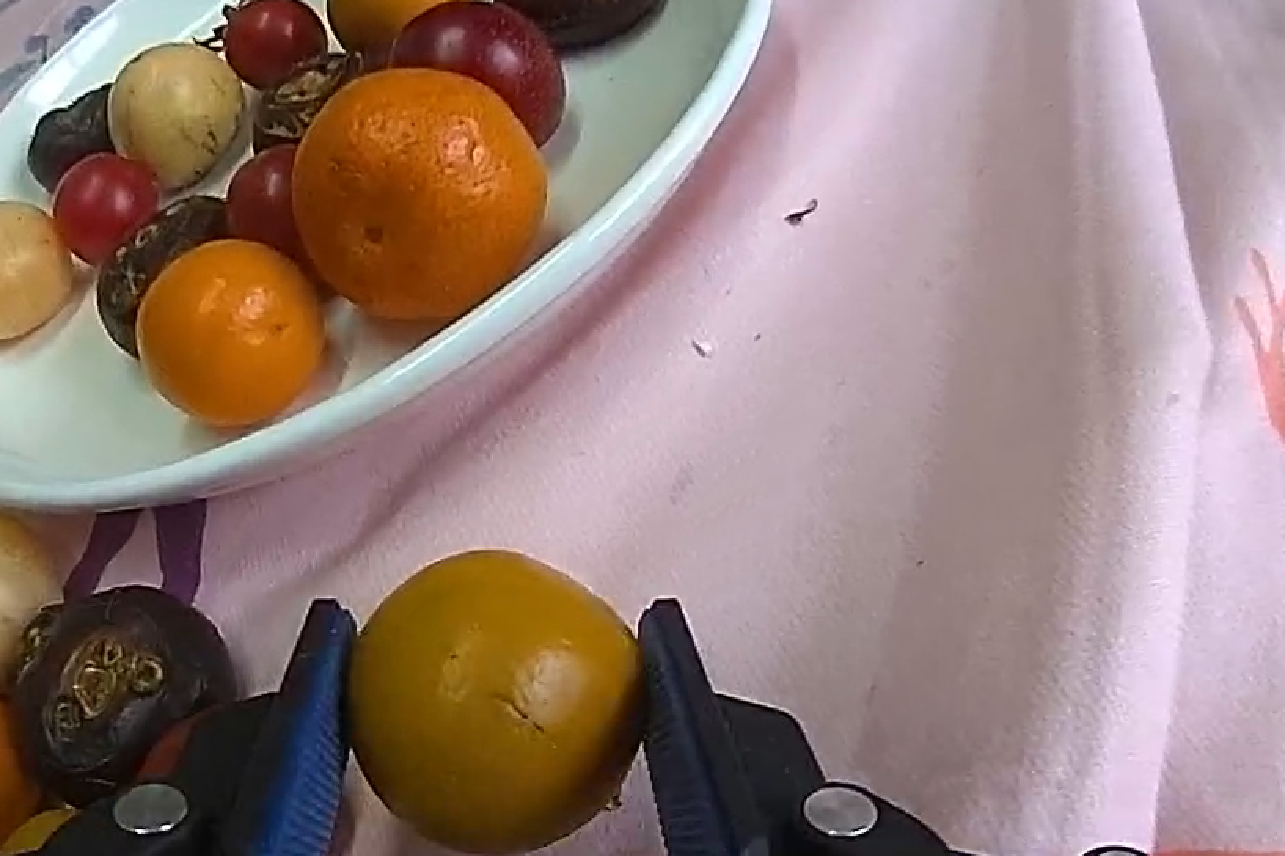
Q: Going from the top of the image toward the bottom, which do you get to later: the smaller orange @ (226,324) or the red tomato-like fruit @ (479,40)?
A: the smaller orange
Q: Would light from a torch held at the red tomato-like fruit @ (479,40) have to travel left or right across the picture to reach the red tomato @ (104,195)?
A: left
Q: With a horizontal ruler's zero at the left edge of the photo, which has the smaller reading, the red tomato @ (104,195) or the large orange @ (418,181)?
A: the red tomato
